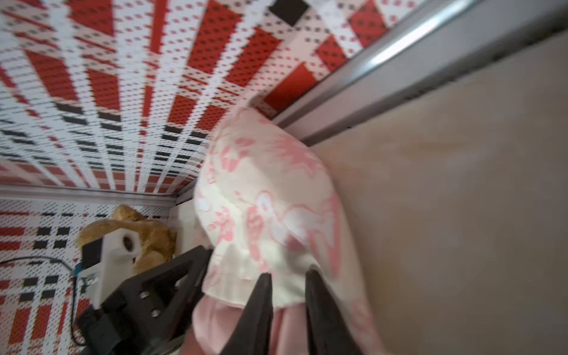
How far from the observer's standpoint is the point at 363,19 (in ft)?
0.421

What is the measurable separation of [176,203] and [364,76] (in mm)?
692

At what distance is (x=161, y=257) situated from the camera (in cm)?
43.5

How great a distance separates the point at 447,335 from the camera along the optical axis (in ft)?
0.228

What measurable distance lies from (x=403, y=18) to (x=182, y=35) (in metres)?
0.150

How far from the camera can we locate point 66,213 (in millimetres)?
554

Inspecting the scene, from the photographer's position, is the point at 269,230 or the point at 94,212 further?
the point at 94,212

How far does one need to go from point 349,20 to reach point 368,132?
8.0cm

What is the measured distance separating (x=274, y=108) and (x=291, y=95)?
0.030 meters

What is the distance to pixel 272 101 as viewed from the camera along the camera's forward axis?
218mm

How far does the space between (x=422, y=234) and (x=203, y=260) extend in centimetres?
21.6

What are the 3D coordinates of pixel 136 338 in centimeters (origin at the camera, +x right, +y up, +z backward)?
(-13.0, -13.2, -18.0)

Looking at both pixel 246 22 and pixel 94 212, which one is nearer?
pixel 246 22

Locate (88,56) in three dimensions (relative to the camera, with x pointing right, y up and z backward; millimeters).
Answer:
(-159, 91, -163)

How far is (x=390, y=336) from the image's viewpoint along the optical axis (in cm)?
8.4

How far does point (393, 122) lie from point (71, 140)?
42.5 cm

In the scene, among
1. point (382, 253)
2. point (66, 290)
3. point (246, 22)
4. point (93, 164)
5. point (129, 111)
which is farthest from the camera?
point (66, 290)

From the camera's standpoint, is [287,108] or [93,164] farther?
[93,164]

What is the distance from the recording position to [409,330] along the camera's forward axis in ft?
0.259

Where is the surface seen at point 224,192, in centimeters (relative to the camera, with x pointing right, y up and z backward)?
(-4.3, -1.0, -14.8)

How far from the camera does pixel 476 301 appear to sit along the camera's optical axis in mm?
65

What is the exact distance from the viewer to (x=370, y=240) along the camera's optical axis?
0.315ft

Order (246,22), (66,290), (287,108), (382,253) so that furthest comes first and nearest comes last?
(66,290) > (287,108) > (246,22) > (382,253)
